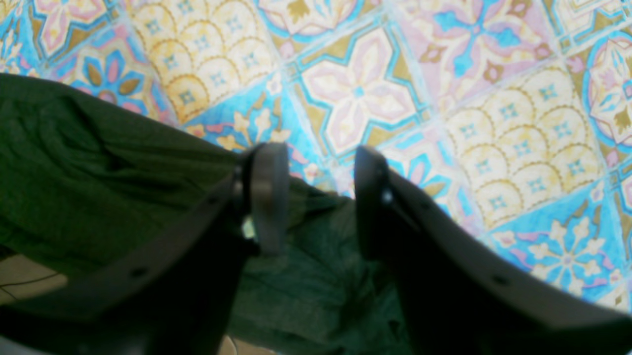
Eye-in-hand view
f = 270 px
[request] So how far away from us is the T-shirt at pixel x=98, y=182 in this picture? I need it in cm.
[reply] ~18.7cm
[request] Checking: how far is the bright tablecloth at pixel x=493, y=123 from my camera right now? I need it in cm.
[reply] ~19.2cm
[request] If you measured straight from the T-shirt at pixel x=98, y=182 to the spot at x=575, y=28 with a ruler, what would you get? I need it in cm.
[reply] ~34.6cm
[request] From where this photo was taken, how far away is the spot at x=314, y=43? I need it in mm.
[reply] ~194mm
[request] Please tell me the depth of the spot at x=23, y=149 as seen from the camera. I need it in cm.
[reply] ~18.8cm
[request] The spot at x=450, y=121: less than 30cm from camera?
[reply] Yep
